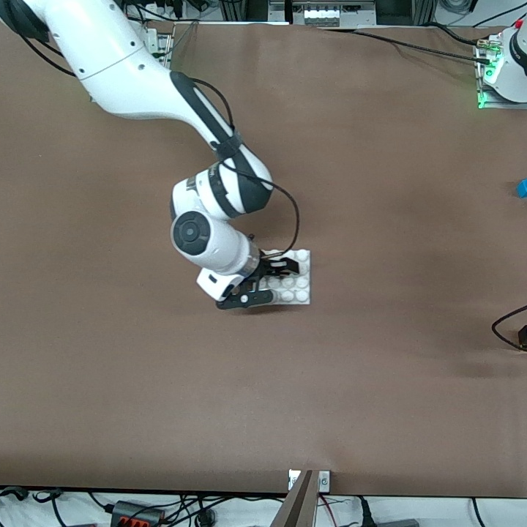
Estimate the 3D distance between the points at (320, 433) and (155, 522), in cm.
35.8
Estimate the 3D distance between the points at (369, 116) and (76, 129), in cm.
76.1
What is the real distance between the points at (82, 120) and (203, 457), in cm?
90.1
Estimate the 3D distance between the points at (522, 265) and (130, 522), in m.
0.993
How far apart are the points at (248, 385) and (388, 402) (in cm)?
30.1
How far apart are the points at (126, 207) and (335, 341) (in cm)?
60.2
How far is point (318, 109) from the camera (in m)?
1.243
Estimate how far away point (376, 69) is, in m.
1.281
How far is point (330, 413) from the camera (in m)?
1.010
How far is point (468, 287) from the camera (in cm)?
110.1
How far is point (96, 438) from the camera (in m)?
0.991
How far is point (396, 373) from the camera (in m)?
1.035
